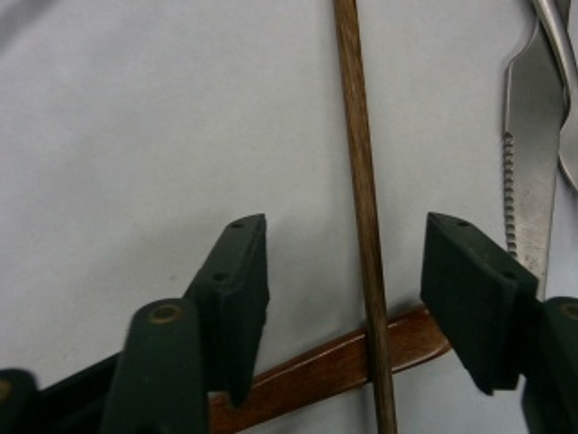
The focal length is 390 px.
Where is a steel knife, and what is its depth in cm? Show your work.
Location: (535, 107)
Edges: (504, 157), (557, 159)
Span in pixels = √((557 - 504)² + (159 - 157)²) = 53 px
True span ≈ 1.9 cm
Distance from the camera = focal length × true span / span in pixels = 390 × 1.9 / 53 = 14.0 cm
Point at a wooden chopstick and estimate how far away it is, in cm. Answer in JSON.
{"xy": [347, 24], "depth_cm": 12.8}
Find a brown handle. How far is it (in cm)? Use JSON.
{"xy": [326, 371], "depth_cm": 11.2}
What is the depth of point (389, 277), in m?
0.12
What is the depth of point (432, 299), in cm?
9.4
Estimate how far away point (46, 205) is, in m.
0.11
